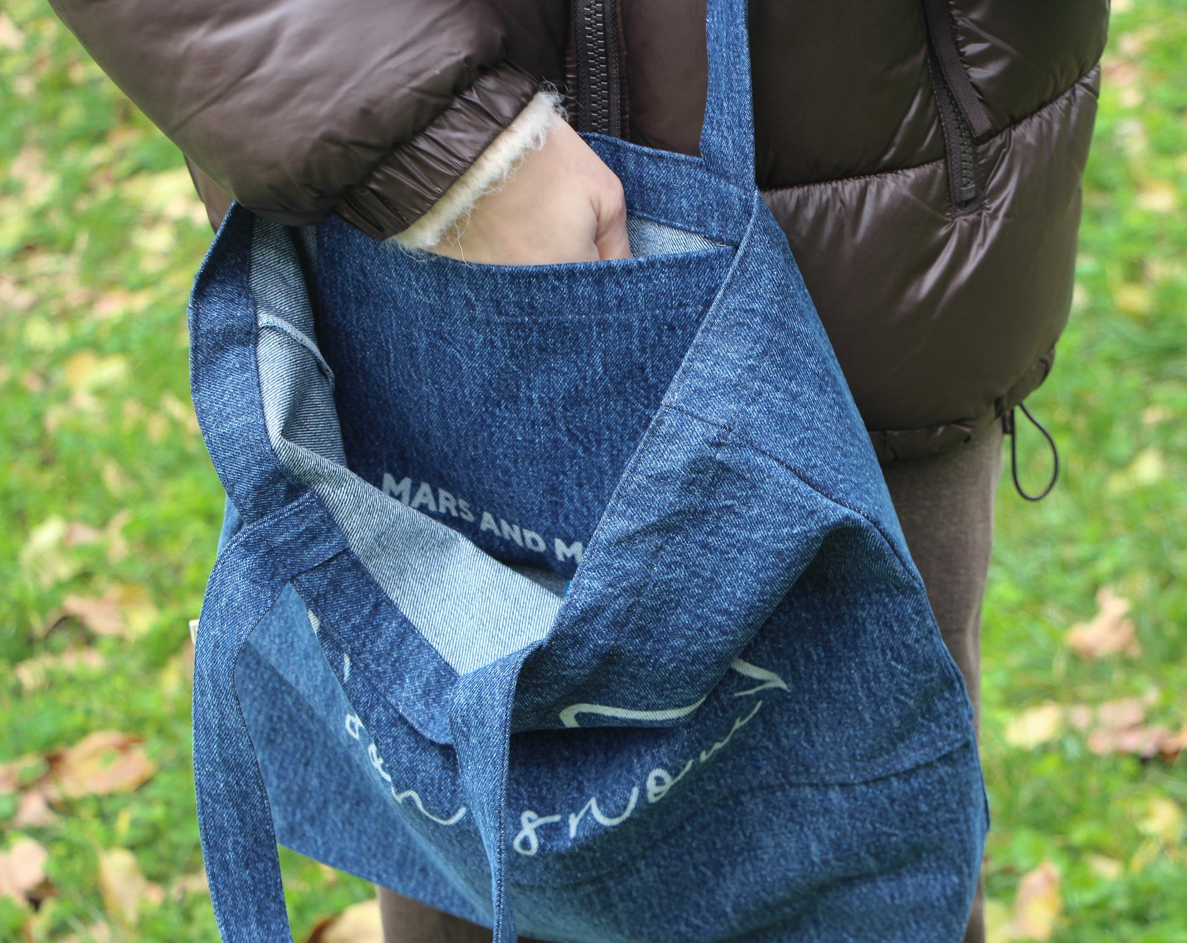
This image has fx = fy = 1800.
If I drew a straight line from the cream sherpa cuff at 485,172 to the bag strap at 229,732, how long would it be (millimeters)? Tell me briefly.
It's about 258 millimetres.
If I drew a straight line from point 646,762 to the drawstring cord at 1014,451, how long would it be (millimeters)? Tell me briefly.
It's about 293 millimetres.
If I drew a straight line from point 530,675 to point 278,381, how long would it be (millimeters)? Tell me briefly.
It's about 161 millimetres.
